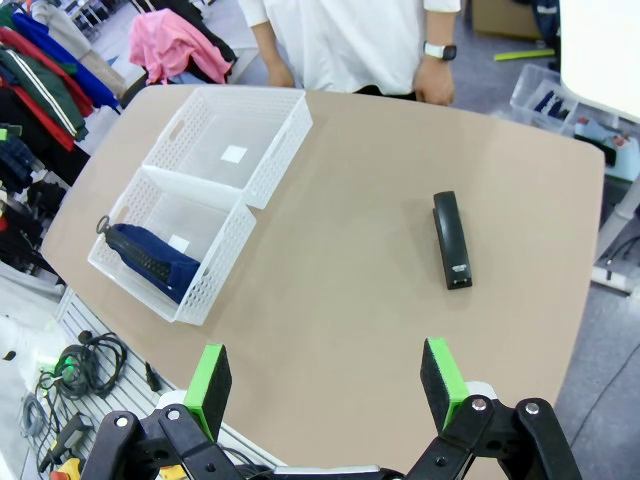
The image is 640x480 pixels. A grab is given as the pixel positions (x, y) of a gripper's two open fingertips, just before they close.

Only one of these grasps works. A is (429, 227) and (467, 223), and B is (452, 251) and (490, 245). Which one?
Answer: A

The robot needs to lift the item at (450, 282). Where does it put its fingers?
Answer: [[432, 245], [470, 239]]

